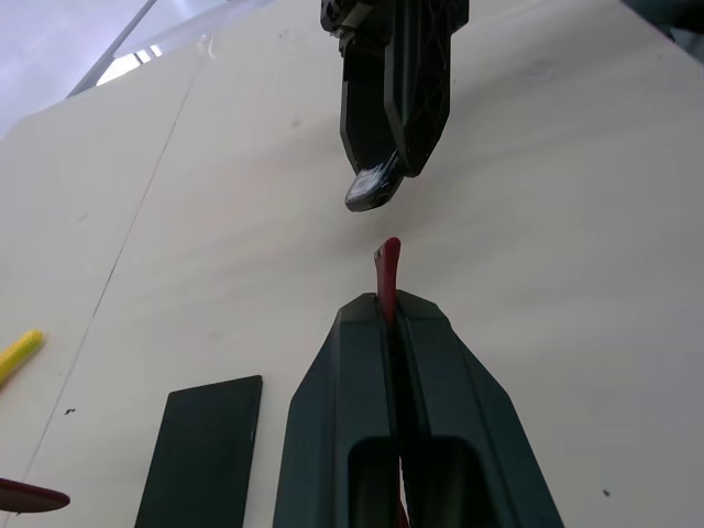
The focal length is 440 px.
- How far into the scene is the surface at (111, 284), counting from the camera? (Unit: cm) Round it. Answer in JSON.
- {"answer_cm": 30}
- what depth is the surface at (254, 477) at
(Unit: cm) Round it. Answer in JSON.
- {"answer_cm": 18}
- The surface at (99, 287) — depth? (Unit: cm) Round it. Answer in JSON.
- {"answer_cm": 31}
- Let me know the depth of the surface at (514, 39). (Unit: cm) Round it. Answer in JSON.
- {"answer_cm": 30}
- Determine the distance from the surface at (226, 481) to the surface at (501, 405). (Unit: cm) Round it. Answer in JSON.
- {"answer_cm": 15}
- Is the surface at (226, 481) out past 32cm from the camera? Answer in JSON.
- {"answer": false}
